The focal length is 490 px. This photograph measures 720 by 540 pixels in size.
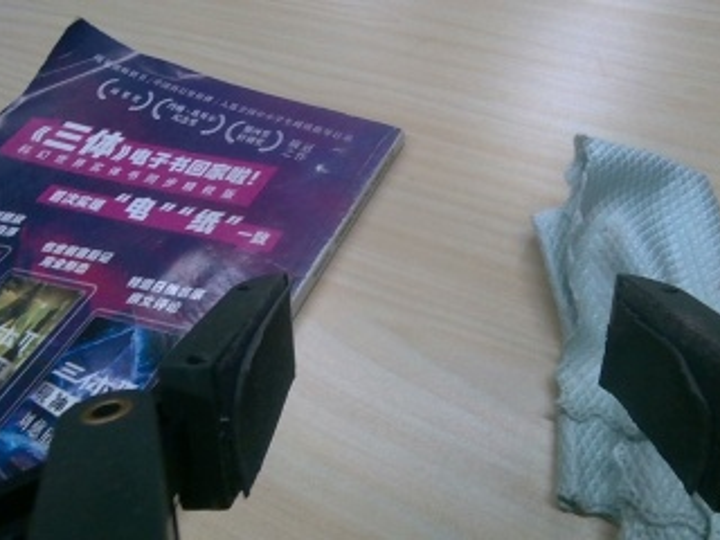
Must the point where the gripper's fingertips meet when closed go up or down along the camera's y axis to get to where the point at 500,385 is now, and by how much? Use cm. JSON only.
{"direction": "down", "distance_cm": 3.2}

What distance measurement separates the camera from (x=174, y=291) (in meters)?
0.189

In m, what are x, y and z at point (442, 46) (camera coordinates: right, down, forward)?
(0.045, -0.121, 0.261)

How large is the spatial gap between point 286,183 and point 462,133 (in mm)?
83

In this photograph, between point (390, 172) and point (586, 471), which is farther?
point (390, 172)

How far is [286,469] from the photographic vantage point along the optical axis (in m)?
0.155

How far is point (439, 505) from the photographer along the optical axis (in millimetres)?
142

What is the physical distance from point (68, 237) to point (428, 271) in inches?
5.86

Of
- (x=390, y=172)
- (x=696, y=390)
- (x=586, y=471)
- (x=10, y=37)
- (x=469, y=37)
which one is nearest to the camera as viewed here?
(x=696, y=390)

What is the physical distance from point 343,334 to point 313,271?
0.027 meters

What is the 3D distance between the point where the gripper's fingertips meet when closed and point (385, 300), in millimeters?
72

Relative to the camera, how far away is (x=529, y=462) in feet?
0.474

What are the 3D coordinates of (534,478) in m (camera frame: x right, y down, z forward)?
(0.052, 0.062, 0.142)

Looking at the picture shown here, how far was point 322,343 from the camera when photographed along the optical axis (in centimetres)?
17.6

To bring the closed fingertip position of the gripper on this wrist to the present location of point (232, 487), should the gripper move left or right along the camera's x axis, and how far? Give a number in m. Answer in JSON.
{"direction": "left", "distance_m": 0.037}

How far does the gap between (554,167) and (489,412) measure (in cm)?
11.2

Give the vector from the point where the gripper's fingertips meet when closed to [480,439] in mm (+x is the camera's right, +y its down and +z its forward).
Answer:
(19, 47, 39)

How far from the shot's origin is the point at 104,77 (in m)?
0.264

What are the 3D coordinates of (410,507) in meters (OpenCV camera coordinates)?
(0.015, 0.070, 0.143)

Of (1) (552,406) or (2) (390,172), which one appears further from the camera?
(2) (390,172)

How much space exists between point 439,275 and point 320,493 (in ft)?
0.280

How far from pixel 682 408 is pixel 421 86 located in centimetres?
20.9

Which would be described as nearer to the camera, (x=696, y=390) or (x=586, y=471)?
(x=696, y=390)

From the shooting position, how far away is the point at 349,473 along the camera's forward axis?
0.496 feet

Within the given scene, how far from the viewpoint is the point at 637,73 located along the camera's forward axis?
229mm

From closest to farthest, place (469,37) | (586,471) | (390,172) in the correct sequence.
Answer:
1. (586,471)
2. (390,172)
3. (469,37)

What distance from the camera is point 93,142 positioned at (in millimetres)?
240
